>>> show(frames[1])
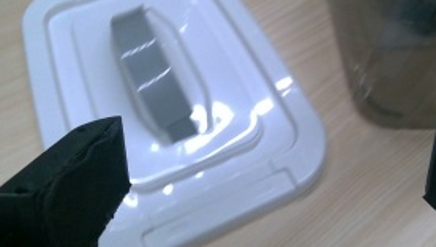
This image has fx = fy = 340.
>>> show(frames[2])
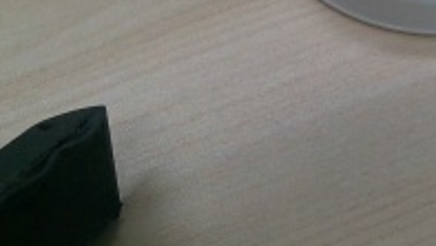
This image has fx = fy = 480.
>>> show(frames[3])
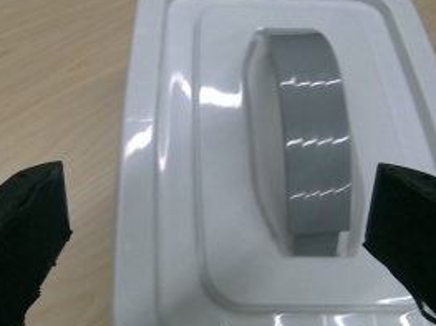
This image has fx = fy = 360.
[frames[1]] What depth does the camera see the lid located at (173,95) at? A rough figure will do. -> 229 mm
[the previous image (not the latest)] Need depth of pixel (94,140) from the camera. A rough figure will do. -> 81 mm
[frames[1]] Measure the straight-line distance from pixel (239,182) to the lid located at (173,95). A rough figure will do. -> 71 mm
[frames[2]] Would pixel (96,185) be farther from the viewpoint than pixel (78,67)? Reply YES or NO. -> NO
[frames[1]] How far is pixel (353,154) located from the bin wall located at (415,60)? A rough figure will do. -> 81 mm
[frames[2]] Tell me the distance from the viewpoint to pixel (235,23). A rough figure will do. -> 119 mm
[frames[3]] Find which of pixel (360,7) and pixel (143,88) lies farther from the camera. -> pixel (360,7)
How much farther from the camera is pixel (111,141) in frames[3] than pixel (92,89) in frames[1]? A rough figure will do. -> 59 mm
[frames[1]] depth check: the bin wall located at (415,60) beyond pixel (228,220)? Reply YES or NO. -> NO
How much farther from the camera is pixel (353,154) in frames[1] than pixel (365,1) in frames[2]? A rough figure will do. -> 115 mm
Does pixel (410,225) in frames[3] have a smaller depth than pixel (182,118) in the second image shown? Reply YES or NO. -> YES
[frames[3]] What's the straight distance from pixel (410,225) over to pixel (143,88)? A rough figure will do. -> 140 mm
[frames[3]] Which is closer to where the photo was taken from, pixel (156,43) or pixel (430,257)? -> pixel (430,257)
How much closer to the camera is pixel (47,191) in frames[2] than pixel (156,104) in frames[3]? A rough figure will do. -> 109 mm
